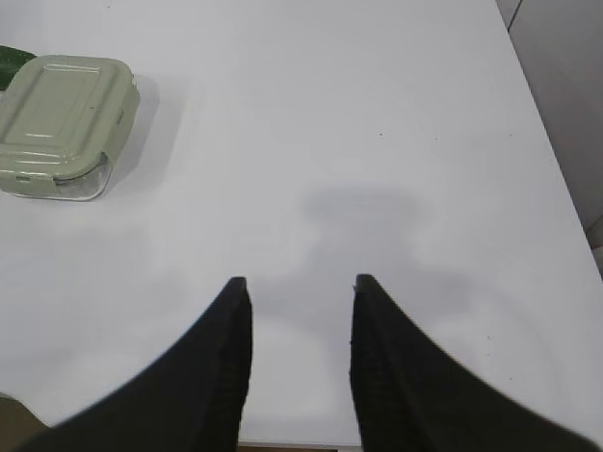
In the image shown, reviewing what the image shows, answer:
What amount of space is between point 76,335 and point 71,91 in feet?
0.659

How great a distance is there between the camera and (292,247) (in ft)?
1.303

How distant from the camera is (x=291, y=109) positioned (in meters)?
0.486

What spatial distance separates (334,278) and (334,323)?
0.038 metres

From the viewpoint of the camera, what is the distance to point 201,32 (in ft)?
1.802

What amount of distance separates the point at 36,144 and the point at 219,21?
0.288m

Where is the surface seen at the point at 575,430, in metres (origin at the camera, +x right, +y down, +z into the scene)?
(0.186, 0.139, 0.327)

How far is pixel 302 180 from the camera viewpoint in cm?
43.6

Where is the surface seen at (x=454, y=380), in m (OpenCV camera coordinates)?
(0.024, 0.024, 0.075)

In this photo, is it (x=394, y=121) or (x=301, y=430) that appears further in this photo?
(x=394, y=121)

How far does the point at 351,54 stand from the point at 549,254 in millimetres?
302

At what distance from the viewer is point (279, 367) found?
34.3cm

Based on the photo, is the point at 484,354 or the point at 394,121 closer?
the point at 484,354

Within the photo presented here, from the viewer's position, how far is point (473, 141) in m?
0.470

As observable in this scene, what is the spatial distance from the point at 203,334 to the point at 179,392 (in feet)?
0.063

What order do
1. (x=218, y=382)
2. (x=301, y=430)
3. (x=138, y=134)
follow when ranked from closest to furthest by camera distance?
(x=218, y=382), (x=301, y=430), (x=138, y=134)

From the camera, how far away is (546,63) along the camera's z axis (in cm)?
68.7

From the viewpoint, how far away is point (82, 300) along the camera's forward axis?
367mm

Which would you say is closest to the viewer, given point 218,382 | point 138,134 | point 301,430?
point 218,382

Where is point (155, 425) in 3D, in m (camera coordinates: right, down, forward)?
(-0.019, 0.026, 0.064)

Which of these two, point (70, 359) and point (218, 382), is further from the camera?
point (70, 359)

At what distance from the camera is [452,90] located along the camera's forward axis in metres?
0.510

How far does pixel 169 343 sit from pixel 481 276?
25.0 centimetres
